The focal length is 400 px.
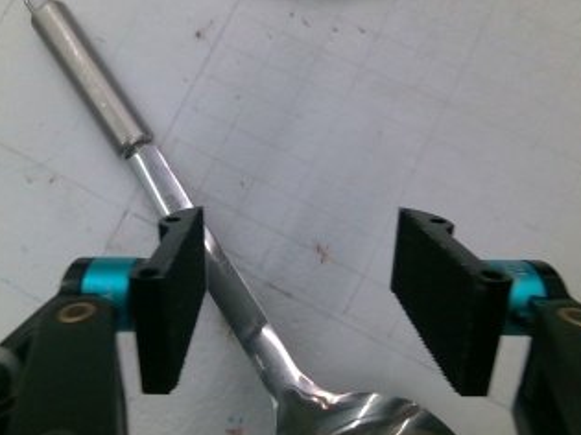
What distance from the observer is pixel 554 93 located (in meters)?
0.212

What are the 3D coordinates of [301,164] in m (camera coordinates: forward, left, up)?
(0.211, -0.005, 0.027)

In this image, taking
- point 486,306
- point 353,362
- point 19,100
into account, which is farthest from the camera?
point 19,100

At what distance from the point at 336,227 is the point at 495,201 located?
0.261 ft

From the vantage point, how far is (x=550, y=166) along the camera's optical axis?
0.681 ft

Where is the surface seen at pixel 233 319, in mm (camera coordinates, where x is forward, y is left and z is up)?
(202, 29, -52)

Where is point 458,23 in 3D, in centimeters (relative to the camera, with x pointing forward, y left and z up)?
(21.8, -8.8, 10.3)

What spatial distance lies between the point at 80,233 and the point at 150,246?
41mm

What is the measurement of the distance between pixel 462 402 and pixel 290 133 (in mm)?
157

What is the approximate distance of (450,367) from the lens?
0.080 m

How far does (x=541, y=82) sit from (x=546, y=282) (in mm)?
178

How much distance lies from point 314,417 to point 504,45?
212 millimetres

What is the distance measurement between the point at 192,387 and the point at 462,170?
0.575 feet

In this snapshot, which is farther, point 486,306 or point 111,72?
point 111,72

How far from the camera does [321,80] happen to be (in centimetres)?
21.6

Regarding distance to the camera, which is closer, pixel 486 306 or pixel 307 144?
pixel 486 306

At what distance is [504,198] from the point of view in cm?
20.6

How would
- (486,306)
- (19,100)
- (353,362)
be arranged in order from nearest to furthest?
(486,306) < (353,362) < (19,100)

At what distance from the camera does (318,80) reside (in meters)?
0.216

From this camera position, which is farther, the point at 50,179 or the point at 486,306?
the point at 50,179

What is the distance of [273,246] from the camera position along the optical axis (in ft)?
0.677

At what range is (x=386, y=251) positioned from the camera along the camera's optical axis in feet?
0.671

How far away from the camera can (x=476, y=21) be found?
0.714 feet
